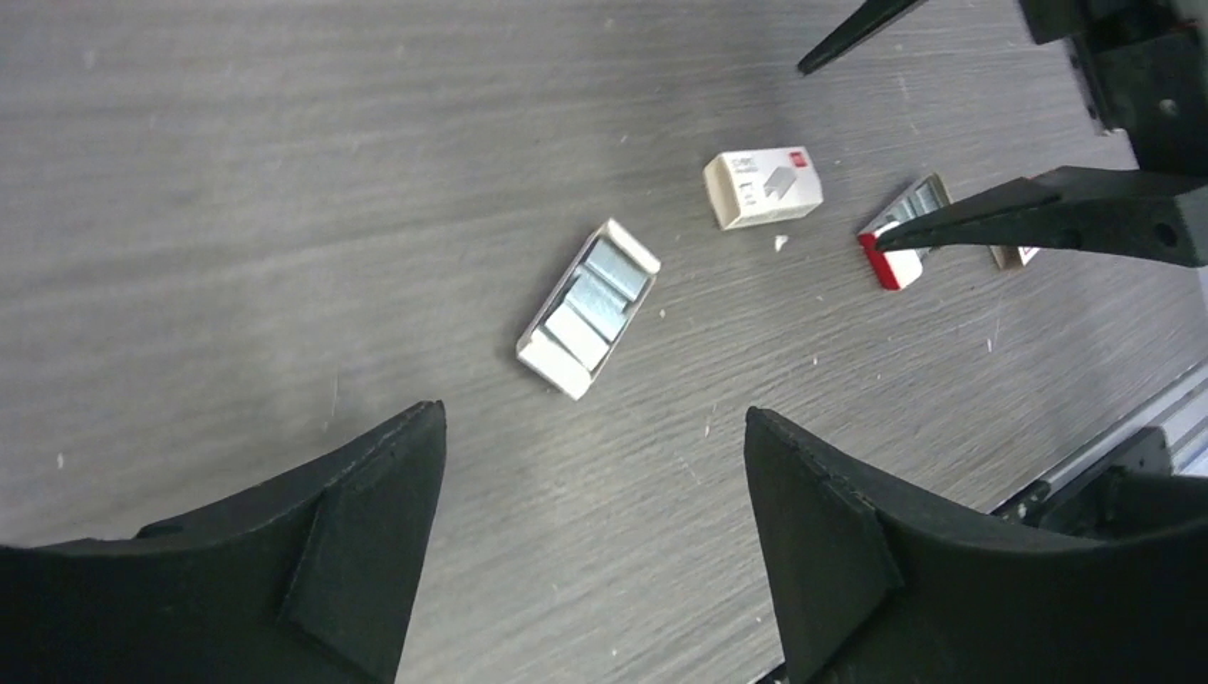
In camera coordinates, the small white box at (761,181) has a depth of 11 in.
